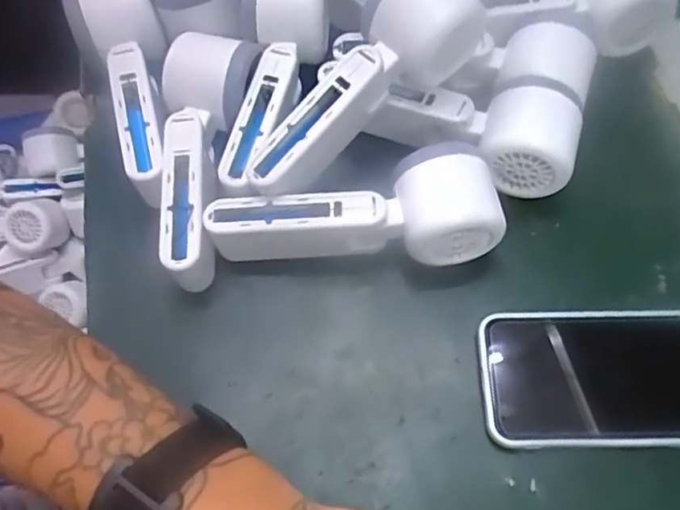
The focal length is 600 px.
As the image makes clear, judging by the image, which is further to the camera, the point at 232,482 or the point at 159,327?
the point at 159,327

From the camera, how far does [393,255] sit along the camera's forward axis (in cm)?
36.5

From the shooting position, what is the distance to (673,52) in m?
0.412

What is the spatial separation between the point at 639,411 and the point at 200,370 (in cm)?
24.7

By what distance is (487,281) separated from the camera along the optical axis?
36.5cm

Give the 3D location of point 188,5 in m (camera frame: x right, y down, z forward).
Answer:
(-0.095, -0.157, 0.384)

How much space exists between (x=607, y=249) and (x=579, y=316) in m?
0.055

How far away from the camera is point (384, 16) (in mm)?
349

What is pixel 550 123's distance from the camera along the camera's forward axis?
13.73 inches

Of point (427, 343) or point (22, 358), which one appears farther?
point (427, 343)

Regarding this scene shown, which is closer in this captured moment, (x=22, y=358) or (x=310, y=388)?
(x=22, y=358)

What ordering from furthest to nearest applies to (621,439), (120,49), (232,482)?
(120,49) → (621,439) → (232,482)

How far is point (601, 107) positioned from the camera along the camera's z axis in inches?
16.10

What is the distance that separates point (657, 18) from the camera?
400 millimetres

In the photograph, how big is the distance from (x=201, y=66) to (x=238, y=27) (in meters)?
0.034

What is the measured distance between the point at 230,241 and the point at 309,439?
11.9 centimetres

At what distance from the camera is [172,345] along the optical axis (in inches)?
13.59

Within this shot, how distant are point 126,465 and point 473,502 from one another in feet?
0.570

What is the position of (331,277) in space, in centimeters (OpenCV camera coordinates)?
(-0.5, 1.3, 36.8)

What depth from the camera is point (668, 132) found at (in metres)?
0.400

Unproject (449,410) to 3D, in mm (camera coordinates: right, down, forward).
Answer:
(60, 85, 328)

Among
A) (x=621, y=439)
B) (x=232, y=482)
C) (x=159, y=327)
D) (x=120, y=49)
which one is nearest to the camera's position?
(x=232, y=482)

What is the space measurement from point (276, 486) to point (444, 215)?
6.54 inches
